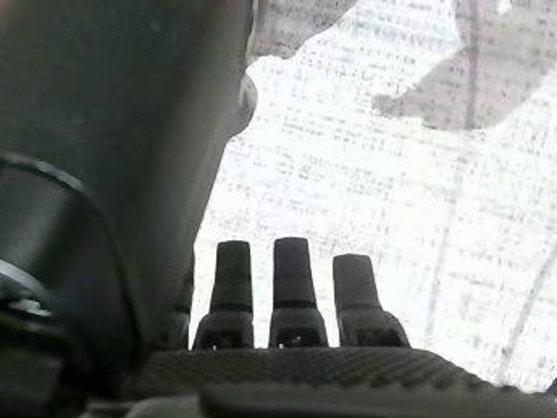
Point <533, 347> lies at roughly 22.8 in from the camera.
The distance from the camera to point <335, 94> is 23.3 in.
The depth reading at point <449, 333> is 22.7 in.
